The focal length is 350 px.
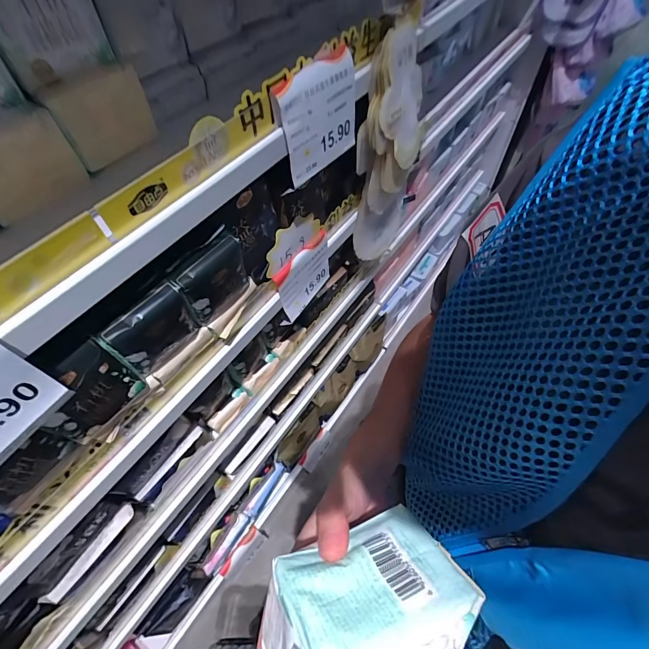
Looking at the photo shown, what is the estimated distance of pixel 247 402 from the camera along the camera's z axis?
29.70 inches

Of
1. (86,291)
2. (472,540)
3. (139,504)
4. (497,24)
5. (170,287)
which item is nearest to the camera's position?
(472,540)

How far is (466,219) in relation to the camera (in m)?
1.700

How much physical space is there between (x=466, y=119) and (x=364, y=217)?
2.337 ft

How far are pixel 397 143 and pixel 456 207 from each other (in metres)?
1.125

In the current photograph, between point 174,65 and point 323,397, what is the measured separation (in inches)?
36.44

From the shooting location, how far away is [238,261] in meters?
0.446

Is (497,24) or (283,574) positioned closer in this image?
(283,574)

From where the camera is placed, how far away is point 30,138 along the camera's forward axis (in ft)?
1.051

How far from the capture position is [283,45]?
18.82 inches

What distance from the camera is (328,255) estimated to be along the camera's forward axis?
2.257 ft

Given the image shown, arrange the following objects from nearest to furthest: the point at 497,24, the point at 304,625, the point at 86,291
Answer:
the point at 304,625
the point at 86,291
the point at 497,24

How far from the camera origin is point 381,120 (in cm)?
52.4

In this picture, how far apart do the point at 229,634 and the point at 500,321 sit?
4.694 ft

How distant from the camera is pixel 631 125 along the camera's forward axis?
0.189m

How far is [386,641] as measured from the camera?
166 mm

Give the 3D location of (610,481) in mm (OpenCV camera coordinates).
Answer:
(151, 83, 186)

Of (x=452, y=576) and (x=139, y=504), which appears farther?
(x=139, y=504)

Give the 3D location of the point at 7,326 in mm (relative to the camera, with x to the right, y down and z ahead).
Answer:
(-249, 2, 277)

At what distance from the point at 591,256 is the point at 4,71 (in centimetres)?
46.4

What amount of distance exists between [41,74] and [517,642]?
23.39 inches

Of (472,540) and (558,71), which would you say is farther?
(558,71)

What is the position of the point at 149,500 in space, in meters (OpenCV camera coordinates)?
(-0.300, 0.301, 0.605)
